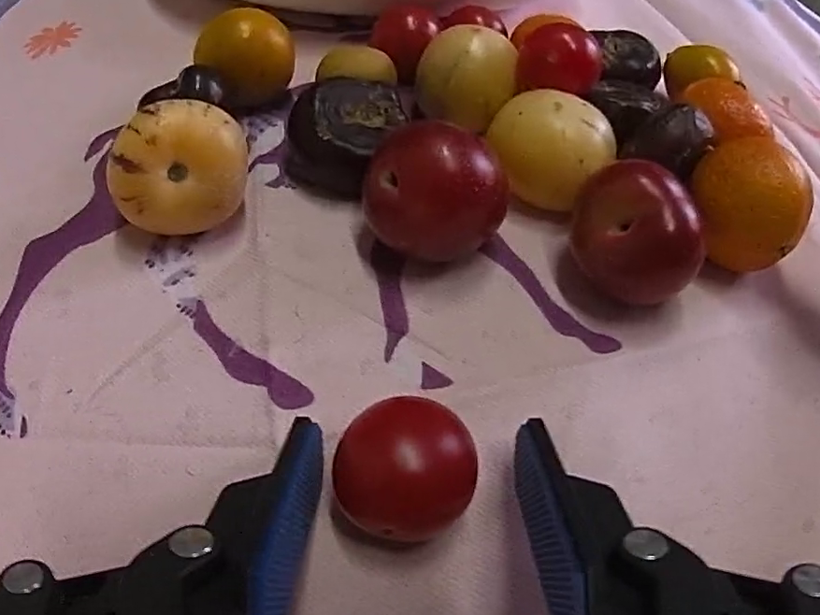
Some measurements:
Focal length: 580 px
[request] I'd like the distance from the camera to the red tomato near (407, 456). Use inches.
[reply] 4.2 inches
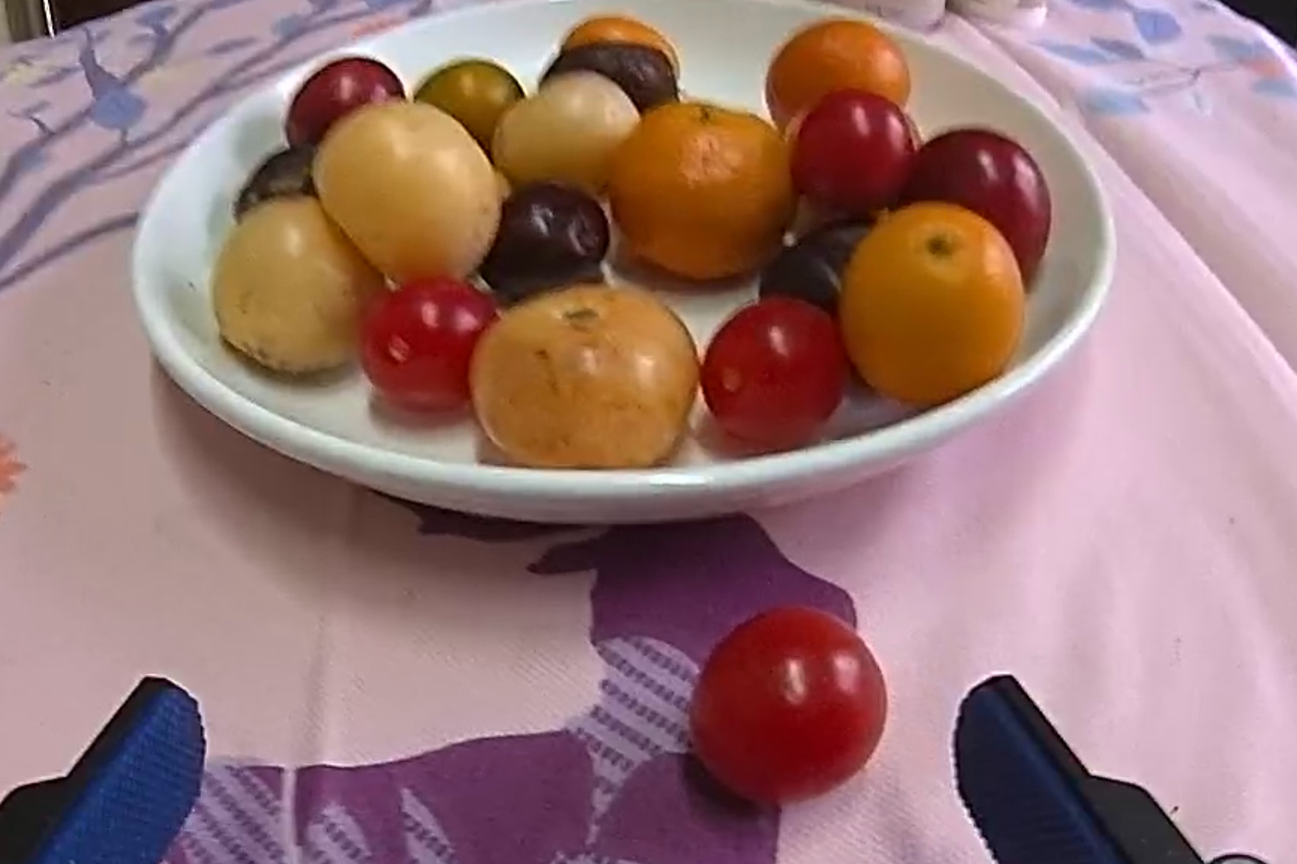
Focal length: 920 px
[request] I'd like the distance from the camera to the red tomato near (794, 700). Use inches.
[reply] 5.0 inches
